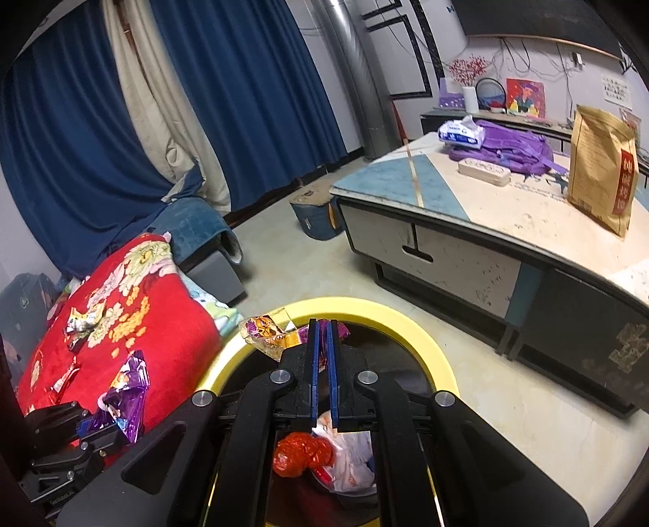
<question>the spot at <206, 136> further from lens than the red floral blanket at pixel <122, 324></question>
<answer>yep</answer>
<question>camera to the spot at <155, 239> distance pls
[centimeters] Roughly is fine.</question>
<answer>60 cm</answer>
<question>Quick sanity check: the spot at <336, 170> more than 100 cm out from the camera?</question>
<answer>yep</answer>
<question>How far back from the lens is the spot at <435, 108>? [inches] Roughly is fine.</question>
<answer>58 in</answer>
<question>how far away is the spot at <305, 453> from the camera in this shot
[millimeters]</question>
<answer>275 mm</answer>
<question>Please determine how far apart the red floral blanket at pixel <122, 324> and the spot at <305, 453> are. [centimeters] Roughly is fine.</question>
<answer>33 cm</answer>
